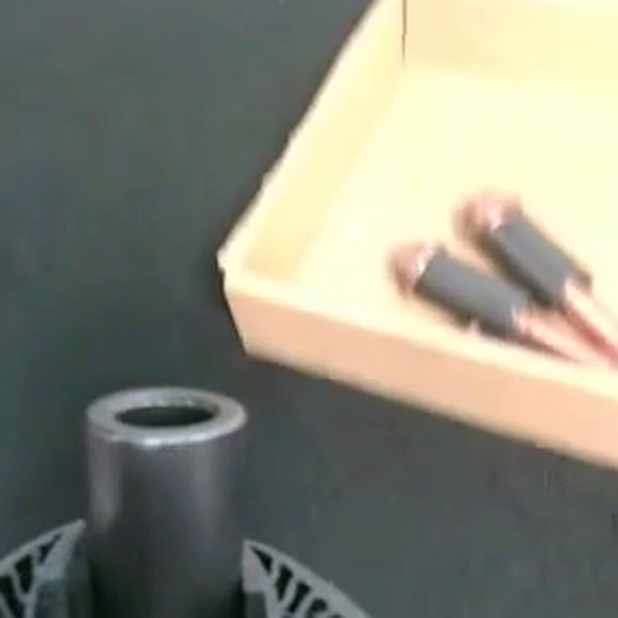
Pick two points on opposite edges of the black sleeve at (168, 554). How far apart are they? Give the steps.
Physical size ≈ 1.9 cm
Edge pixels: (87, 554), (242, 554)
Size in pixels = 242 − 87 = 155 px
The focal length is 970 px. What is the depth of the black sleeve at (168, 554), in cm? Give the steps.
Distance from the camera = focal length × physical size ÷ size in pixels = 970 × 1.9 ÷ 155 = 11.9 cm
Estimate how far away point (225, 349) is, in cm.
33.7
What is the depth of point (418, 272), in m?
0.32
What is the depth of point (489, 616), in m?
0.27
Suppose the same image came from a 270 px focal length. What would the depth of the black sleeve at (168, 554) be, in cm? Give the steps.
Distance from the camera = focal length × physical size ÷ size in pixels = 270 × 1.9 ÷ 155 = 3.3 cm
